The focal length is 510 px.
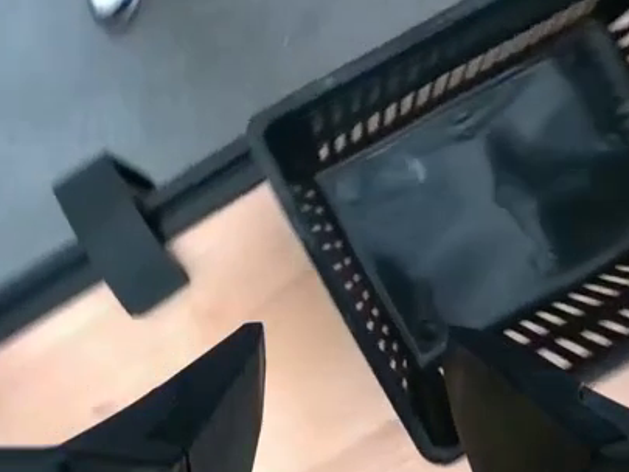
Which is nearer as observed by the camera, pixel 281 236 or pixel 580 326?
pixel 580 326

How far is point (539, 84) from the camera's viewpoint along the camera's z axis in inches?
8.05

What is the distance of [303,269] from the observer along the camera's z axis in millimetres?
203

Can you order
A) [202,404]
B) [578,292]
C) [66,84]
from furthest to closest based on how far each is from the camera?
[66,84]
[578,292]
[202,404]

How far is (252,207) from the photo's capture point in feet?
0.672

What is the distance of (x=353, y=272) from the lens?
0.188 metres

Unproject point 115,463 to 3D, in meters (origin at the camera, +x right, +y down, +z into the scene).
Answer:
(-0.016, 0.018, 0.040)

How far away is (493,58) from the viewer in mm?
189

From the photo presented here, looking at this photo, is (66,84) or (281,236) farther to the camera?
(66,84)

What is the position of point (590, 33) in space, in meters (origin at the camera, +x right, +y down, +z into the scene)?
(0.111, -0.081, 0.204)

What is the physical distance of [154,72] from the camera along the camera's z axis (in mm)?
670

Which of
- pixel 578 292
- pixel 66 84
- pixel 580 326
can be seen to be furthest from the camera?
pixel 66 84

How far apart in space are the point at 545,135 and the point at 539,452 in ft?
0.532

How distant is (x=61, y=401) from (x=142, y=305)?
5.3 cm

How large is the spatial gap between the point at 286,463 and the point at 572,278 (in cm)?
13.6

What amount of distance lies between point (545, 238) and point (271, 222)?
110 mm

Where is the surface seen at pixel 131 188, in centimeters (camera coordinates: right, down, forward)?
(-7.2, -1.8, 19.9)

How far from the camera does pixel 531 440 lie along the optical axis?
0.237 feet

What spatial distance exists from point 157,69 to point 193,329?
556 mm

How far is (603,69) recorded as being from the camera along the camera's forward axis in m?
0.203

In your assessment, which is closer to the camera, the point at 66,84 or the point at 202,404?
the point at 202,404

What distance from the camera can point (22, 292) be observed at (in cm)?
20.5

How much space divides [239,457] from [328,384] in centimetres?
12.3
